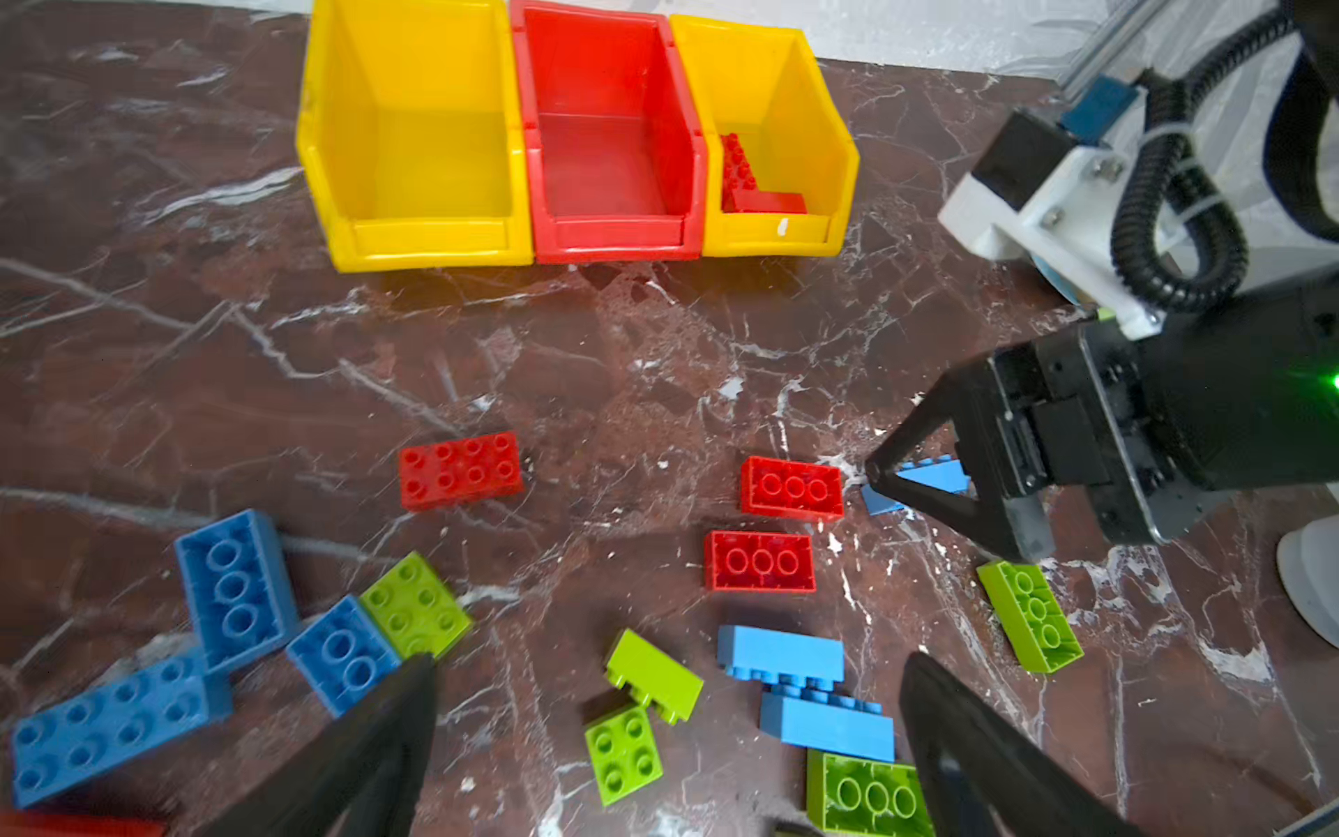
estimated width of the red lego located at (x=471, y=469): 3.4 cm.
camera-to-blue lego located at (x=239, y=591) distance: 23.4 cm.
